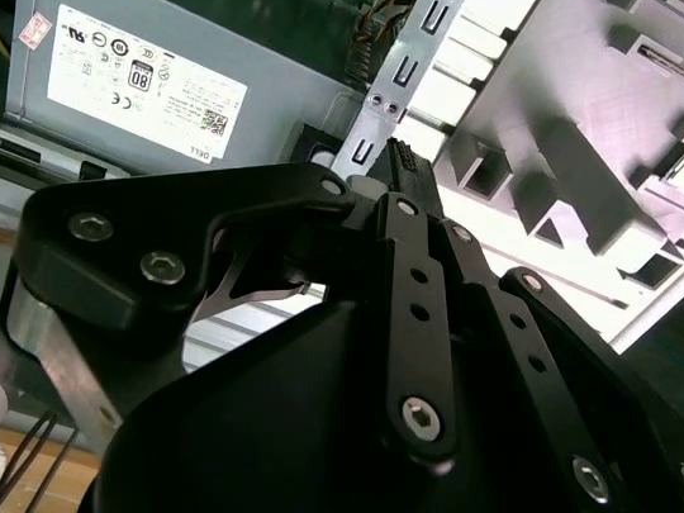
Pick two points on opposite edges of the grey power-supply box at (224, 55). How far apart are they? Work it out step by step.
True size: about 13.4 cm
Opposite edges: (14, 34), (344, 68)
Size in the image = sqrt((344 - 14)^2 + (68 - 34)^2) = 332 px
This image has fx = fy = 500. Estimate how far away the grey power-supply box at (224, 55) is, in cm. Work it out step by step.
Depth = focal length * true size / size in the image = 500 * 13.4 / 332 = 20.2 cm
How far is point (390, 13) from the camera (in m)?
0.29
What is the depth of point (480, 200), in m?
0.42
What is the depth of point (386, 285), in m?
0.09
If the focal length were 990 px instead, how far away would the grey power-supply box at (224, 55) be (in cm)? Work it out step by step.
Depth = focal length * true size / size in the image = 990 * 13.4 / 332 = 40.0 cm
